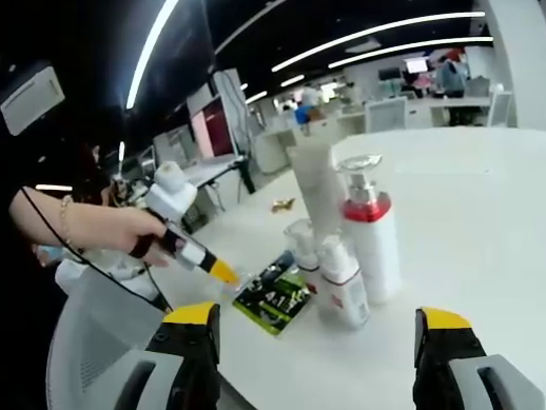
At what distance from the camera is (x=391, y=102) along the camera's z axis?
1.551 m

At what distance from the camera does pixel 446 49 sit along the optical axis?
9.175ft

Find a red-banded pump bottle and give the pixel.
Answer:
(370, 233)

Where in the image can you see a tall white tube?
(316, 191)

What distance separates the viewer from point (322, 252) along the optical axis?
17.7cm

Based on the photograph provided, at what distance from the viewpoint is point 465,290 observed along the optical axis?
16.6 centimetres

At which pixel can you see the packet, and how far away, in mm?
[273, 304], 284 mm

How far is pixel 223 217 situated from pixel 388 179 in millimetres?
487

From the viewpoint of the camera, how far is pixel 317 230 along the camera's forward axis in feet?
0.639

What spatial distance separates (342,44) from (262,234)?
539.1 centimetres

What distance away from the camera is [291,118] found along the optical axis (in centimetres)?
320.5

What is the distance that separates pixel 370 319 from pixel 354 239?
10.3 centimetres

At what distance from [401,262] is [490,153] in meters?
0.527

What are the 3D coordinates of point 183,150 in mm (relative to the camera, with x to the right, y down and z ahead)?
(-1852, -1098, 4206)

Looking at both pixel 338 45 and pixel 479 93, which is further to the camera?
pixel 338 45

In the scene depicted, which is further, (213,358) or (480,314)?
(480,314)

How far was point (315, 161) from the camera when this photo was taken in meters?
0.199

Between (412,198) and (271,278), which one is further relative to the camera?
(412,198)

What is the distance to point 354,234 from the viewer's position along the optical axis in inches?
7.28

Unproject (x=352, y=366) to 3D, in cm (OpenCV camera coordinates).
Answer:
(7.0, 15.8, 16.4)
